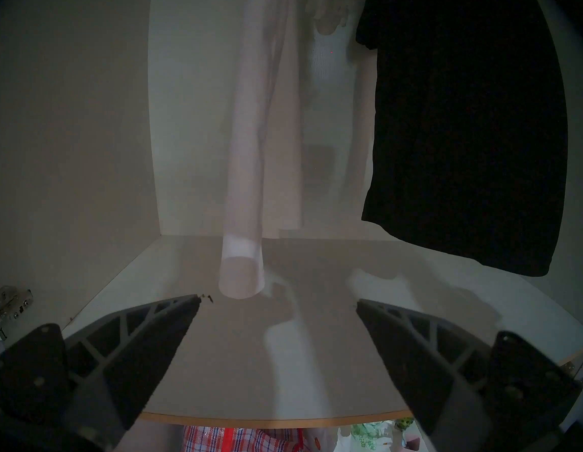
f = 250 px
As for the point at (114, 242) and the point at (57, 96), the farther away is the point at (114, 242).
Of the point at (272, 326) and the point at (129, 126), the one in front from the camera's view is the point at (272, 326).
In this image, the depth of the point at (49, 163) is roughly 30.7 cm.
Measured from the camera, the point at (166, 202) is 67.6 cm away.
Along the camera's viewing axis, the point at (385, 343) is 9.1 cm out.
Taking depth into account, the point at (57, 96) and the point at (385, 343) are 52.6 cm apart.
